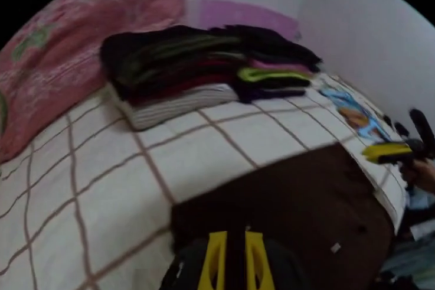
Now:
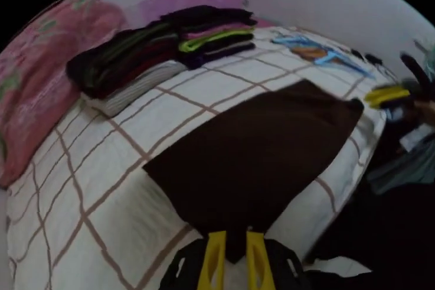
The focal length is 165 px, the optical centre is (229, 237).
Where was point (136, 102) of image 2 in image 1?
[171, 122]
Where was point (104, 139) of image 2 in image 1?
[124, 161]
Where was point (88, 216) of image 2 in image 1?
[94, 277]
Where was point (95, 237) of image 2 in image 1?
out of view
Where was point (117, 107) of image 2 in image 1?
[148, 122]
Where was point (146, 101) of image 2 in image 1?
[185, 127]
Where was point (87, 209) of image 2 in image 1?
[92, 266]
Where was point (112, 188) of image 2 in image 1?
[131, 250]
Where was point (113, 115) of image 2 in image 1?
[140, 129]
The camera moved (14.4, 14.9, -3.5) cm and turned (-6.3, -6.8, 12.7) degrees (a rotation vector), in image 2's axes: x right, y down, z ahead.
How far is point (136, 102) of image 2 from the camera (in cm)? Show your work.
In image 1: (171, 122)
Lens distortion: too large to triangulate
Depth ≈ 43.5 cm
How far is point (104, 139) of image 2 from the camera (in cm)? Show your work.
In image 1: (124, 161)
Lens distortion: too large to triangulate
Depth ≈ 39.6 cm
